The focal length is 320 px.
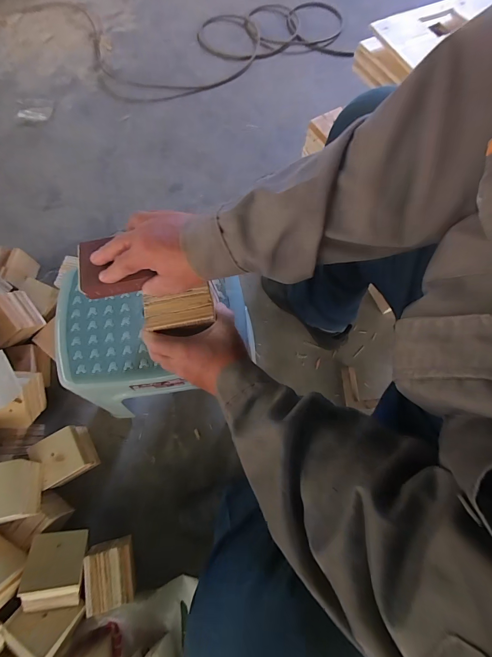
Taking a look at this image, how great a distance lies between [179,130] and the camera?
1070 mm

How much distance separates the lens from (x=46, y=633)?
590 mm

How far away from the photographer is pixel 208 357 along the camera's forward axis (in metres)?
0.404

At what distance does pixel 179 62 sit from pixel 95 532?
1.505 meters

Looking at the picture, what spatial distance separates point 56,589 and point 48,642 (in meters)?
0.108

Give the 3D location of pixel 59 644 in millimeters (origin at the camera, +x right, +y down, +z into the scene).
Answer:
(-345, 583, 586)

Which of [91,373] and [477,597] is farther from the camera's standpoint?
[91,373]

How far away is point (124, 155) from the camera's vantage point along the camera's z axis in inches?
40.22

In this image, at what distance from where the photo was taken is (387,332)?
2.762 ft

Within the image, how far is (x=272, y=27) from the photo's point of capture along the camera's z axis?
125.0 cm

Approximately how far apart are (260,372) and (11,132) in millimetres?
1281

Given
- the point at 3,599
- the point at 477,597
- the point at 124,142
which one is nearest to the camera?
the point at 477,597

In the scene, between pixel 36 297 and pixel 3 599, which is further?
pixel 36 297

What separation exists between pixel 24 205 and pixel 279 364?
86.7 cm

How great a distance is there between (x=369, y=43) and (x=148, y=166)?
0.785 meters

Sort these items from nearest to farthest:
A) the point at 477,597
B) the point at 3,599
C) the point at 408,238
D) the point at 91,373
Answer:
the point at 477,597 → the point at 408,238 → the point at 91,373 → the point at 3,599

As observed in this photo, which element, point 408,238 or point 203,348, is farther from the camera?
point 203,348

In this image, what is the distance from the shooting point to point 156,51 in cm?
115.6

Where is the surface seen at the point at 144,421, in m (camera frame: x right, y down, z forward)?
(-0.244, 0.223, 0.766)

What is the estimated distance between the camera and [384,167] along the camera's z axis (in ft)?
0.863

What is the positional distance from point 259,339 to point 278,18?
1356mm

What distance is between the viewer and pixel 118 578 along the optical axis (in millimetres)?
616

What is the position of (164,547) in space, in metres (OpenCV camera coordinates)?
(-0.175, 0.469, 0.679)
